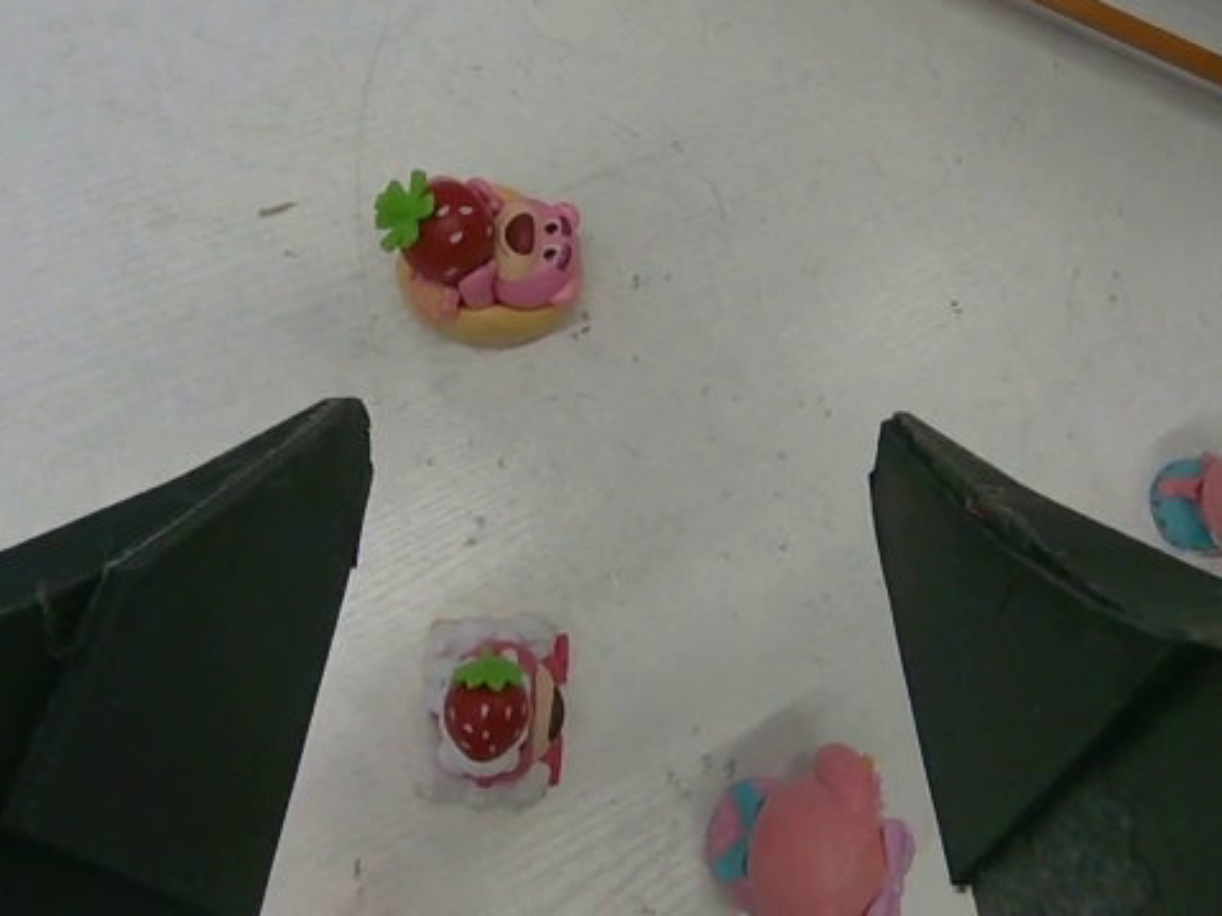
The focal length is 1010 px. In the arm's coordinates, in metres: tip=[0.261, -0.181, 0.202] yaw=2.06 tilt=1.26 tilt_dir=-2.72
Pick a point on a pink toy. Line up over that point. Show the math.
Pink toy: at (809, 843)
Going straight down, the gripper lands at: (525, 576)
Offset right in the image ~ 0.076 m
Offset up in the image ~ -0.072 m
Image right, in the arm's axes = (cos(yaw), sin(yaw)) = (cos(2.06), sin(2.06)) = (-0.470, 0.883)
Image up, in the arm's axes = (-sin(yaw), cos(yaw)) = (-0.883, -0.470)
Move = offset right * image right + offset up * image up = 0.076 * (-0.470, 0.883) + (-0.072) * (-0.883, -0.470) = (0.028, 0.101) m
Target = tip + move = (0.261, -0.181) + (0.028, 0.101) = (0.289, -0.080) m
Distance to move = sqrt(0.028**2 + 0.101**2) = 0.105 m
Lined up before moving (within 0.02 m)? 0.105 >= 0.02, so no
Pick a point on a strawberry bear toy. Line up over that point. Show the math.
Strawberry bear toy: at (491, 243)
Going straight down, the gripper lands at: (525, 576)
Offset right in the image ~ -0.019 m
Offset up in the image ~ 0.095 m
Image right, in the arm's axes = (cos(yaw), sin(yaw)) = (cos(2.06), sin(2.06)) = (-0.470, 0.883)
Image up, in the arm's axes = (-sin(yaw), cos(yaw)) = (-0.883, -0.470)
Move = offset right * image right + offset up * image up = -0.019 * (-0.470, 0.883) + 0.095 * (-0.883, -0.470) = (-0.075, -0.061) m
Target = tip + move = (0.261, -0.181) + (-0.075, -0.061) = (0.186, -0.242) m
Distance to move = sqrt((-0.075)**2 + (-0.061)**2) = 0.097 m
Lined up before moving (within 0.02 m)? 0.097 >= 0.02, so no
